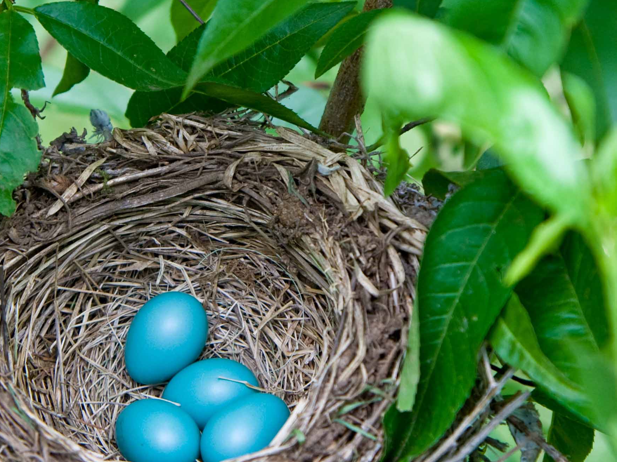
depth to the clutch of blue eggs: 0.435 m
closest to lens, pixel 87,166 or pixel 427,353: Pixel 427,353
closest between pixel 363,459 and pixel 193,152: Pixel 363,459
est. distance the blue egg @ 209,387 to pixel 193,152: 0.085 m
